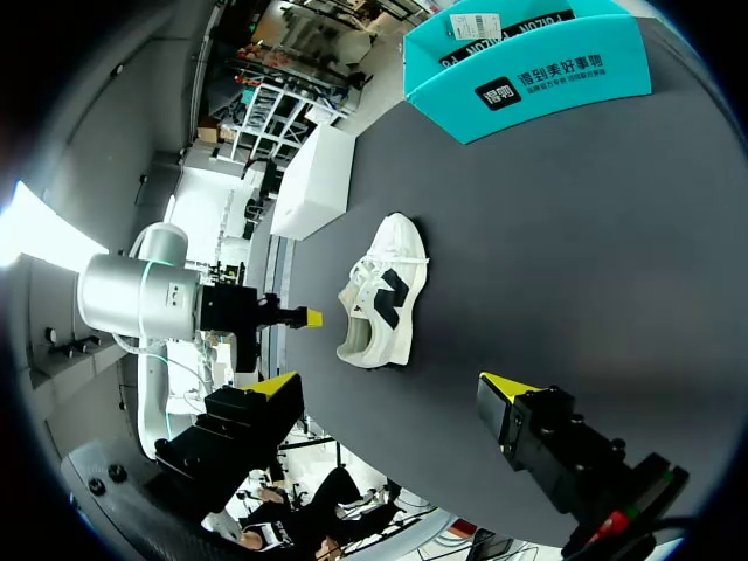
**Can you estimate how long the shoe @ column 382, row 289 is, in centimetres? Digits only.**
27.9

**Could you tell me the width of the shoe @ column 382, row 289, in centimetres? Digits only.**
11.8

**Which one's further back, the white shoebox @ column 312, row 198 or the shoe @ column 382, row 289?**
white shoebox

